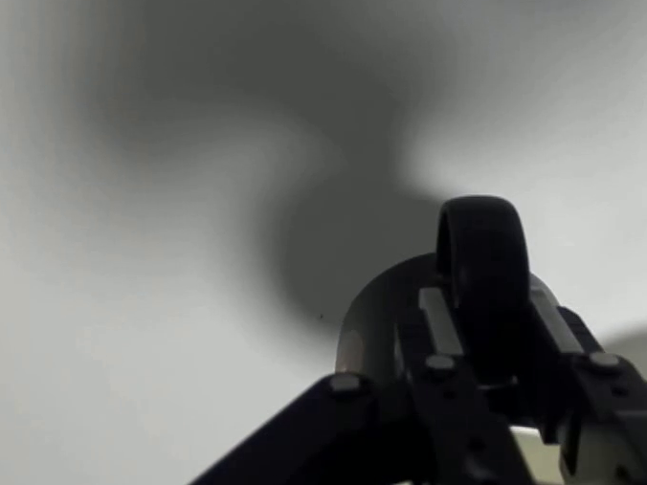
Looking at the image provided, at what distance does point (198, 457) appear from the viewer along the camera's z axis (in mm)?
391

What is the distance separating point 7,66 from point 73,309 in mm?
129

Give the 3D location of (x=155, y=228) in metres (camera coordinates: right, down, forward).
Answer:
(-0.081, -0.007, 0.322)

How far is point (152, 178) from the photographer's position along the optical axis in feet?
1.016

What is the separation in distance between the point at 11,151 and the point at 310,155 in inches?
5.88

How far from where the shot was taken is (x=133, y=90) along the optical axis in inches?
11.47

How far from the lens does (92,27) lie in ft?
0.929

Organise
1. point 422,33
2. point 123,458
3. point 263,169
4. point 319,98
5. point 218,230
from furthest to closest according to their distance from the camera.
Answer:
point 123,458, point 218,230, point 263,169, point 319,98, point 422,33

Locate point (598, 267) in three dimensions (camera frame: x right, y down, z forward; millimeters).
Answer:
(117, 11, 274)

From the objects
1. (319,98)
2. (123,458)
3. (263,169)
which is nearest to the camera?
(319,98)

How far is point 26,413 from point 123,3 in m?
0.264

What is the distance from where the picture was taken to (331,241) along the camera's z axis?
30.0 centimetres

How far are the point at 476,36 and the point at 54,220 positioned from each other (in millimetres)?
223

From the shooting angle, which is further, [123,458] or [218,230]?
[123,458]

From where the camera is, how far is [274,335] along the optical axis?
1.097 feet

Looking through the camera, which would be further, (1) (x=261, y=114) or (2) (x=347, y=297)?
(2) (x=347, y=297)

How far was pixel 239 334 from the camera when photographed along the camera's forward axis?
1.112 feet

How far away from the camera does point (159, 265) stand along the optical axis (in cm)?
33.2

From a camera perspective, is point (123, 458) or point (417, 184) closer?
point (417, 184)

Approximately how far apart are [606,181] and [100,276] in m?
0.248

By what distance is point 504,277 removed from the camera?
0.154 meters

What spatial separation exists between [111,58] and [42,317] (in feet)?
0.521

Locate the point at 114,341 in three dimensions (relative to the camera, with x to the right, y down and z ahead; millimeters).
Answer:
(-114, 55, 364)
